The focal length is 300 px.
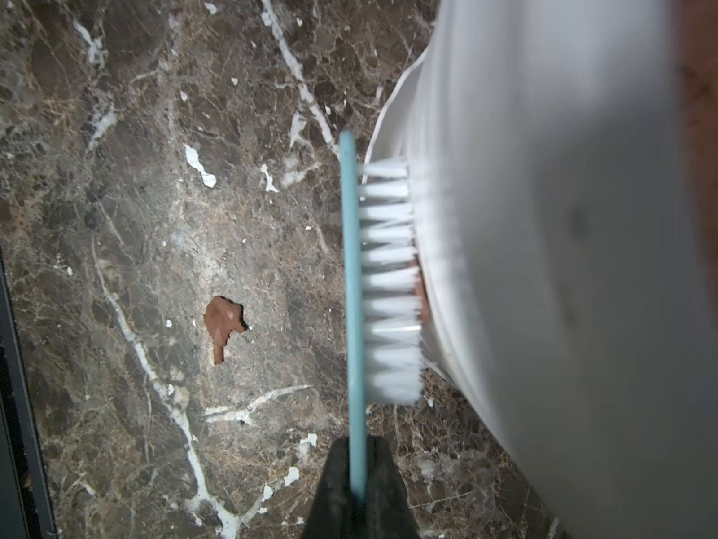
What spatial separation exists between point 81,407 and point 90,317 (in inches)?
2.18

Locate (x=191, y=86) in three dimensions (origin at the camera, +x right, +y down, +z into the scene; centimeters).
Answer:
(-10.9, -11.1, 19.7)

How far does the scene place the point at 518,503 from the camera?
0.191 m

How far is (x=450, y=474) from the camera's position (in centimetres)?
19.1

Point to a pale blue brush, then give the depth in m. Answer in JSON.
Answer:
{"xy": [353, 280], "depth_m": 0.076}

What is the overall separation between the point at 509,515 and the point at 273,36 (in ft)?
1.064

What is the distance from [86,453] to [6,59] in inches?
9.73

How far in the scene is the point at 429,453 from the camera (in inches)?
7.54

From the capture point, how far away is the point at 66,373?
19.5 cm

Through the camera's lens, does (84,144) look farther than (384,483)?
Yes

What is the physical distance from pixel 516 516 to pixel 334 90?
0.280 metres

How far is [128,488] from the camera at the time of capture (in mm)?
193

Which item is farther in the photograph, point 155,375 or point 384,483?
point 155,375

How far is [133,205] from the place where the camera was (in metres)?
0.196

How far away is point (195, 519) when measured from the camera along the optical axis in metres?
0.192

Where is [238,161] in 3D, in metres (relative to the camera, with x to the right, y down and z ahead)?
(-0.078, -0.065, 0.196)

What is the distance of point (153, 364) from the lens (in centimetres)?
19.4
